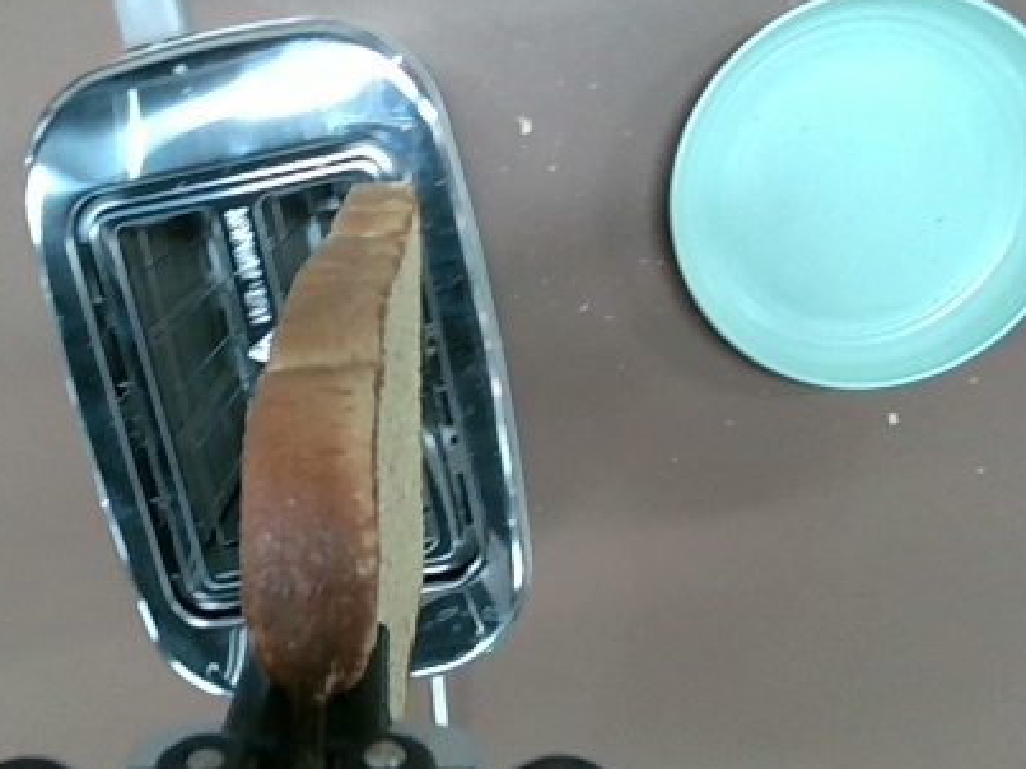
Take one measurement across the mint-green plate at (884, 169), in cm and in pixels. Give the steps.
Physical size ≈ 19.9 cm
Edge pixels: (741, 47), (1016, 323)
Apparent size = √((1016 − 741)² + (323 − 47)²) = 390 px
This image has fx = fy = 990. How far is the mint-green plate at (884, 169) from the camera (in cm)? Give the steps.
Distance from the camera = focal length × physical size / apparent size = 990 × 19.9 / 390 = 50.5 cm
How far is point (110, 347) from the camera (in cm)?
34.6
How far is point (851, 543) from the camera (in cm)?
54.3
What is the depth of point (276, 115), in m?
0.326
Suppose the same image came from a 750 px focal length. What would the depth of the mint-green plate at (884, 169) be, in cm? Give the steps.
Distance from the camera = focal length × physical size / apparent size = 750 × 19.9 / 390 = 38.3 cm
